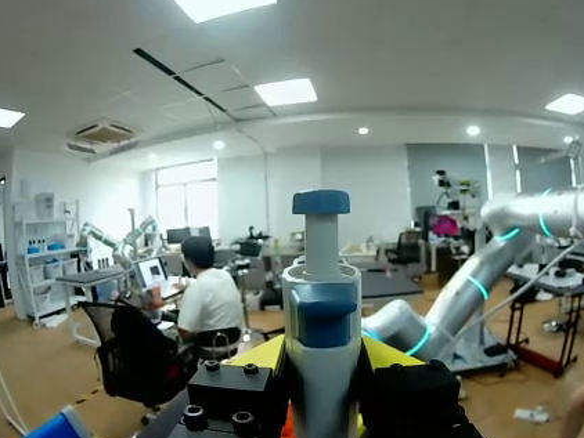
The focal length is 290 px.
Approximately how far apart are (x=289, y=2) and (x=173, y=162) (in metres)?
4.602

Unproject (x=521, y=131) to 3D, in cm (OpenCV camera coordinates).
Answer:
(374.6, -151.1, 363.4)

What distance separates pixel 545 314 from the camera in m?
2.361

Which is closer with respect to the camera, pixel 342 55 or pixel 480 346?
pixel 480 346

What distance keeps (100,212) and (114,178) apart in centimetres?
77.9

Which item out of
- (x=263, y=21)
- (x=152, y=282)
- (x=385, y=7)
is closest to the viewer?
(x=385, y=7)

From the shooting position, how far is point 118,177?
5240 millimetres

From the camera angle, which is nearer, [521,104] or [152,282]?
[152,282]

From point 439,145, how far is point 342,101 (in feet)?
8.910

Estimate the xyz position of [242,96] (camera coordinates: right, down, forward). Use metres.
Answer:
(-0.575, -1.386, 3.089)

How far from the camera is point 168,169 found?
5822 mm

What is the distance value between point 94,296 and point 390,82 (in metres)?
5.448

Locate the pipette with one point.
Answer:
(321, 354)

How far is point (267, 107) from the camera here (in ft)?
11.496

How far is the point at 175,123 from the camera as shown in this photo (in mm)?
3730

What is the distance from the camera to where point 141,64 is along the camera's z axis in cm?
204.4

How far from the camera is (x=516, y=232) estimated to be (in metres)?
0.535

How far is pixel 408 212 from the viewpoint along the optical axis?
509.2 centimetres
